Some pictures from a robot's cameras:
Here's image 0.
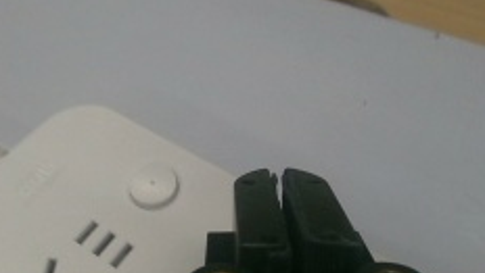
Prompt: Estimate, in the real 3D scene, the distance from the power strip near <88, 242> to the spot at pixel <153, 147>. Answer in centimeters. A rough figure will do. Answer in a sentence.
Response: It's about 4 cm.

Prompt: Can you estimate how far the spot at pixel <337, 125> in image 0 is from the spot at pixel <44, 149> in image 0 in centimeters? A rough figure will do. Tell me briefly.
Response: Best guess: 12 cm.

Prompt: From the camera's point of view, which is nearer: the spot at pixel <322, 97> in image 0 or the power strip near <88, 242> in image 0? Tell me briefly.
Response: The power strip near <88, 242> in image 0.

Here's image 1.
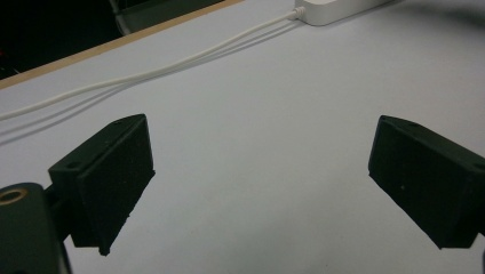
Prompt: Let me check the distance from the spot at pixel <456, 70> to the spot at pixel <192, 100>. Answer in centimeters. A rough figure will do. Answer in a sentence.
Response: They're about 28 cm apart.

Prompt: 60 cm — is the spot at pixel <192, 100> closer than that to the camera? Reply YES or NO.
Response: YES.

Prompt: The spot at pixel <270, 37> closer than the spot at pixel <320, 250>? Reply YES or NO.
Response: NO.

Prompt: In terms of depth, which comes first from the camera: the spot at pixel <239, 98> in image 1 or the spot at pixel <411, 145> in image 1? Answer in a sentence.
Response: The closer one is the spot at pixel <411, 145> in image 1.

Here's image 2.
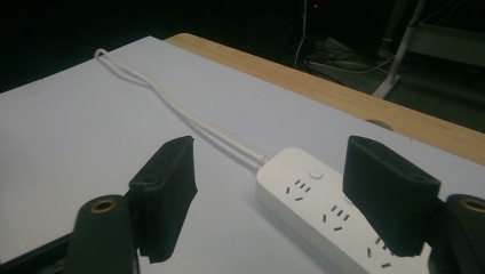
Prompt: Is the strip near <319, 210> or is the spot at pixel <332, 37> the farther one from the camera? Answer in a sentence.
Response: The spot at pixel <332, 37> is the more distant one.

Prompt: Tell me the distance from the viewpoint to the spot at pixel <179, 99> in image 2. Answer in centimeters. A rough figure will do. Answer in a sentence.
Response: Its depth is about 41 cm.

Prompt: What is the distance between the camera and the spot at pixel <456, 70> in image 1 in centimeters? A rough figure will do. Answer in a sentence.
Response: That's 25 cm.

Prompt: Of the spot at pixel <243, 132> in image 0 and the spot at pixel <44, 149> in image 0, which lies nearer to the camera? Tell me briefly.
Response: the spot at pixel <44, 149> in image 0

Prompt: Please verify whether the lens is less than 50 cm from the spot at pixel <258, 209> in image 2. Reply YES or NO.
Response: YES.

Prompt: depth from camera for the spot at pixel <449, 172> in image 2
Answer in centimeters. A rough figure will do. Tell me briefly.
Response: Estimated at 29 cm.

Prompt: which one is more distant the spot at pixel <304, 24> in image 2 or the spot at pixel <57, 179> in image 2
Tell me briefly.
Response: the spot at pixel <304, 24> in image 2

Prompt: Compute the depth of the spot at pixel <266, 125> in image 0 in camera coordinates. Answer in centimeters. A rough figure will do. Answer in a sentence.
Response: It's roughly 19 cm from the lens.

